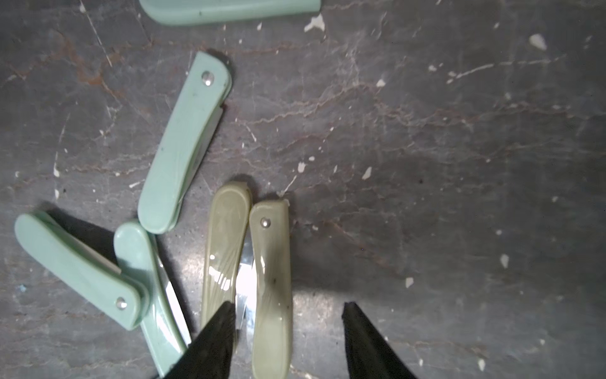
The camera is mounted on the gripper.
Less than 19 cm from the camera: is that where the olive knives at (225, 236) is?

Yes.

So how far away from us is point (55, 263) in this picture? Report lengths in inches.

About 4.9 in.

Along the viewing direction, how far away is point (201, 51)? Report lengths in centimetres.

The camera is 11.9 cm from point (201, 51).

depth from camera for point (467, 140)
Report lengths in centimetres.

11.1 cm from the camera.

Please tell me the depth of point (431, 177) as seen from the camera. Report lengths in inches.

Maybe 4.5 in.

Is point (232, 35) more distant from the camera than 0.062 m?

Yes.

